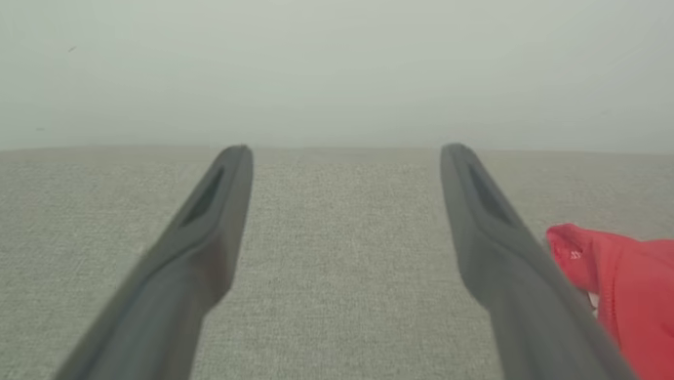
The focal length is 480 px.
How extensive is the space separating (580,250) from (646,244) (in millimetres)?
45

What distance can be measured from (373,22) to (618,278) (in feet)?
1.308

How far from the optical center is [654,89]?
1.985ft

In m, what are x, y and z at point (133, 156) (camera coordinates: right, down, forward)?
(-0.187, -0.031, 0.445)

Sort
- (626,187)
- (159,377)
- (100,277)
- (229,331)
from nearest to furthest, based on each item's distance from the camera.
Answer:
(159,377) → (229,331) → (100,277) → (626,187)

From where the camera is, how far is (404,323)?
0.905 ft

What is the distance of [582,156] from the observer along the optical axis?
460 millimetres

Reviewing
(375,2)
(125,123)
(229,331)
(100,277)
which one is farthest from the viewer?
(125,123)

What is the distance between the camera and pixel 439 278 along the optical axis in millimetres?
305

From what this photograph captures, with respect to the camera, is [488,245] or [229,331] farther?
[229,331]

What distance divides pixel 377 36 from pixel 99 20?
32.5 cm

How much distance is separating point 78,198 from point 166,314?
13.94 inches

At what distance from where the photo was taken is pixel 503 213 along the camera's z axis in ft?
0.274

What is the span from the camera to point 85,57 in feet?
1.861

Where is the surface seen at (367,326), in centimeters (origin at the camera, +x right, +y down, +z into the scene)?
(1.7, 7.5, 27.5)

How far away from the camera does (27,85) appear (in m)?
0.586

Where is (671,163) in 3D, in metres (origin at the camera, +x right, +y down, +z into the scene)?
(0.336, -0.025, 0.459)

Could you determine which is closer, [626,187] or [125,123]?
[626,187]

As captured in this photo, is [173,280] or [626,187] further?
[626,187]

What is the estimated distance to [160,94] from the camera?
59.4 cm

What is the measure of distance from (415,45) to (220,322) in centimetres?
41.2

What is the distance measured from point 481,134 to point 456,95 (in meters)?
0.070

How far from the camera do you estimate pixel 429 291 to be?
29.5cm
